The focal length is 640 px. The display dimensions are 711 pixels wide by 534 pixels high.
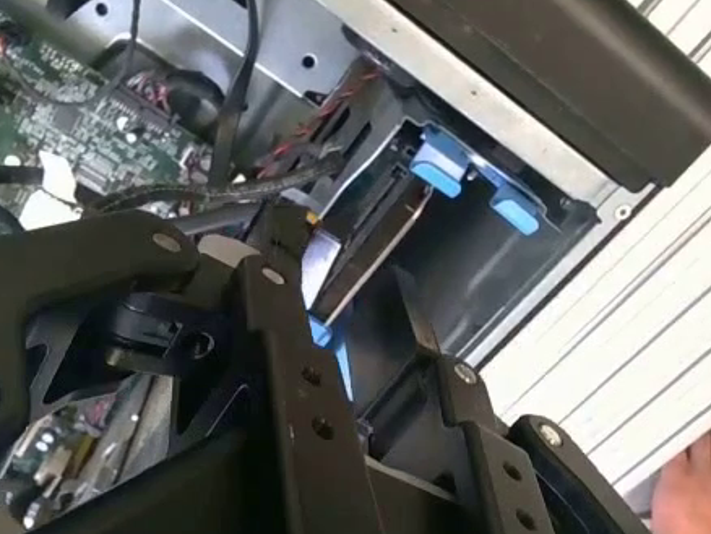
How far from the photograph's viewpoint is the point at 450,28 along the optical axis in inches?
6.89

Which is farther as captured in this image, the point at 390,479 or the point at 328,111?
the point at 328,111

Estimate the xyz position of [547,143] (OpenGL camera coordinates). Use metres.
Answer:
(0.055, 0.035, -0.191)

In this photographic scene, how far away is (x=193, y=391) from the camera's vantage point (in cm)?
11.3

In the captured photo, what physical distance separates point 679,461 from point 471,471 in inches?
27.42

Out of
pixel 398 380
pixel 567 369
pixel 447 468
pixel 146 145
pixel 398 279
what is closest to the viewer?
pixel 447 468

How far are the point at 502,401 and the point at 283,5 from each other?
321mm

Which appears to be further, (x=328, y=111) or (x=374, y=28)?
(x=328, y=111)

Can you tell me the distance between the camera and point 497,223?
0.269 meters

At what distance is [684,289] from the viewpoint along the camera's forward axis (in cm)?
42.5

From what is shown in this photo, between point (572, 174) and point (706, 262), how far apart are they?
0.892ft

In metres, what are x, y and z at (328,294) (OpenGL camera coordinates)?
(-0.010, -0.010, -0.224)

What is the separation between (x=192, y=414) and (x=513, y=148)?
0.408 ft

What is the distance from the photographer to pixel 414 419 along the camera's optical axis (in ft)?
0.403

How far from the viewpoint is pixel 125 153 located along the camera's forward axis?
33.1 centimetres

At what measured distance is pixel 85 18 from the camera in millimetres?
312

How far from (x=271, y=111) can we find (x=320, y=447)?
284mm

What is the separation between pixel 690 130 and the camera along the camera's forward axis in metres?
0.192

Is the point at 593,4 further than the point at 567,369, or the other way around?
the point at 567,369

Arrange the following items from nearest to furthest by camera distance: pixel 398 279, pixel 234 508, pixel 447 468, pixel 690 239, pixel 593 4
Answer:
pixel 234 508 < pixel 447 468 < pixel 398 279 < pixel 593 4 < pixel 690 239

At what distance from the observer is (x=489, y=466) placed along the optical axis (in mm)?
94

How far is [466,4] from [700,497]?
64.6 centimetres

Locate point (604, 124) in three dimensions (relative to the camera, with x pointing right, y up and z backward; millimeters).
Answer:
(70, 40, -189)
